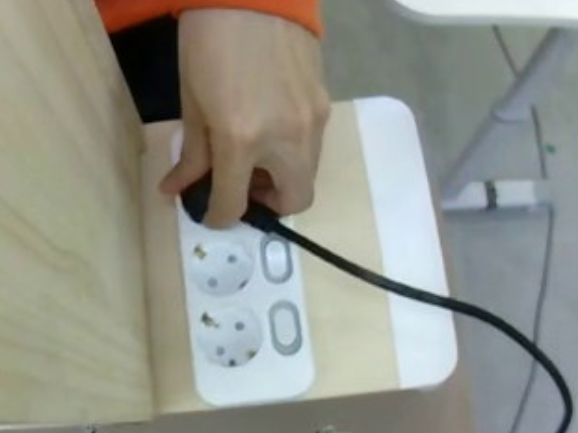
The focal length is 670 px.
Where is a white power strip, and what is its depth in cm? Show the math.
Location: (240, 272)
Edge pixels: (186, 308), (304, 295)
Size in the image = √((304 − 186)² + (308 − 295)²) = 119 px
True size ≈ 7.0 cm
Distance from the camera = focal length × true size / size in the image = 670 × 7.0 / 119 = 39.4 cm
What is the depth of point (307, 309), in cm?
42.4
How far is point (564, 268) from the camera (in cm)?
133.7
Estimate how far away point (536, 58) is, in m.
0.79
